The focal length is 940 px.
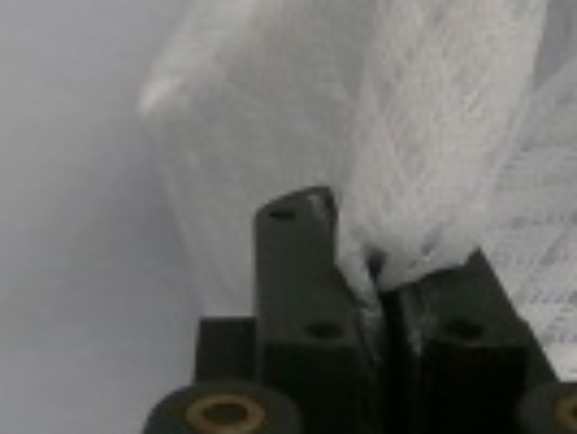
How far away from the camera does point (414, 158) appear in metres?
0.099

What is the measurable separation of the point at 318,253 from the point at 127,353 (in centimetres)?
6.5

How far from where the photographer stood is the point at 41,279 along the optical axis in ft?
0.505

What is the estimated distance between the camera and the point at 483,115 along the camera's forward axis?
10.0 centimetres

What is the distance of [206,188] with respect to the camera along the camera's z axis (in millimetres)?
159

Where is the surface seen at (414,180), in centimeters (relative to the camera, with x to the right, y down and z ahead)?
(1.3, -0.4, 9.8)

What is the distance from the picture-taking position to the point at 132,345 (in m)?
0.158

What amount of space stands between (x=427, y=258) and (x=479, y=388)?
0.018m

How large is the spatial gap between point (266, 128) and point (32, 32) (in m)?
0.052

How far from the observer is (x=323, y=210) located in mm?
122

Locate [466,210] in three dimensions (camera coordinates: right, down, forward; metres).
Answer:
(0.018, -0.001, 0.097)

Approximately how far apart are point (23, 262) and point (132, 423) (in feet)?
0.105

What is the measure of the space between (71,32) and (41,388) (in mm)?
68

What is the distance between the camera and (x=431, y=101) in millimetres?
101

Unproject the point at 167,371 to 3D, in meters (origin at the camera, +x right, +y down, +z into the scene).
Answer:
(-0.021, 0.026, 0.159)

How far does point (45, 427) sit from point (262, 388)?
78 millimetres

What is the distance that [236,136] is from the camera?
15.3 centimetres

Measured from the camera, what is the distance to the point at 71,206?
0.162m
